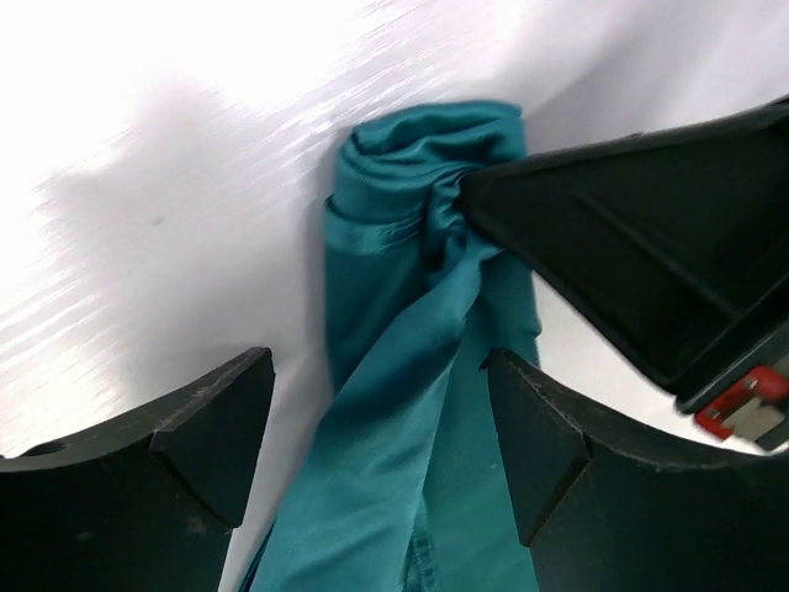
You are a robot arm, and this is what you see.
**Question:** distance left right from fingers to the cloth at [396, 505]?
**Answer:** Right: 0.5cm

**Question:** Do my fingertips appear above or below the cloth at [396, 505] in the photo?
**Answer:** Above

